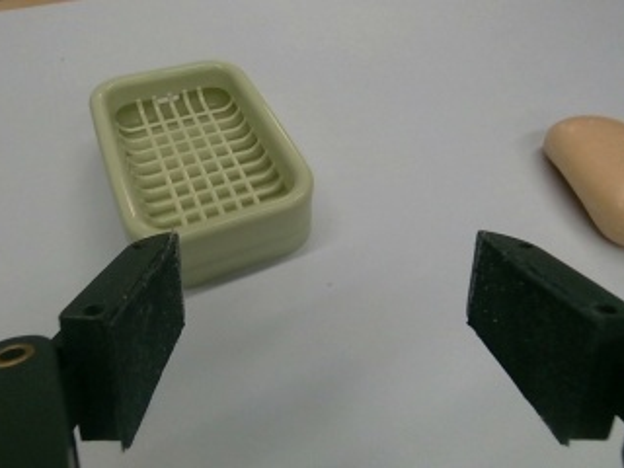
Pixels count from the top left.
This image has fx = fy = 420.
**Question:** To grasp the pale green soap dish, what opening width is needed? Tell me briefly.
**Answer:** It's about 83 millimetres across.

**Question:** Find the depth of the peach soap bar. Tell me briefly.
**Answer:** That's 211 millimetres.

**Question:** Tell me how far it is between the pale green soap dish near (201, 162) and the peach soap bar near (619, 180). Tell me briefly.
**Answer:** Just about 210 millimetres.

